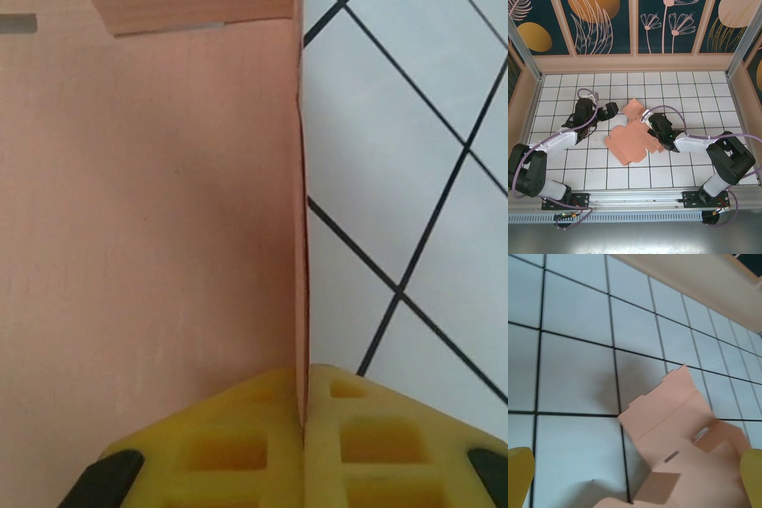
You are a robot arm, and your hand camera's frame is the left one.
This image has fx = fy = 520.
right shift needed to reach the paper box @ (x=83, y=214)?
No
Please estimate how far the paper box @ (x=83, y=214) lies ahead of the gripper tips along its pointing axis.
Approximately 35 mm
